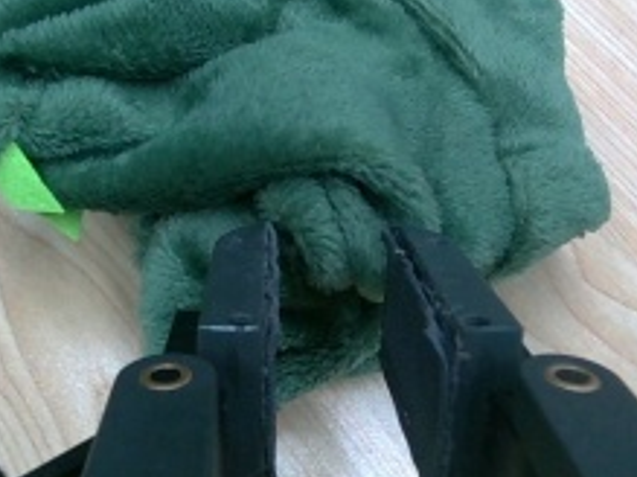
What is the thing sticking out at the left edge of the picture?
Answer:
It is a small, bright green tag or strip against the fuzzy cloth.
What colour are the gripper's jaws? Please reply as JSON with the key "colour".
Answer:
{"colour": "black"}
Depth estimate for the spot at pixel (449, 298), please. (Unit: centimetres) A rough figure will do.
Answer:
Roughly 8cm from the viewpoint.
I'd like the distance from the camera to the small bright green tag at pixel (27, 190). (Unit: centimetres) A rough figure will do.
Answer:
Estimated at 12cm.
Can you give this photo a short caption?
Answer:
Robot gripper reaching for fuzzy green fabric
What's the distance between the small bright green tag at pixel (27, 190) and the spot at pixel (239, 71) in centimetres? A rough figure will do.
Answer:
Around 5cm.
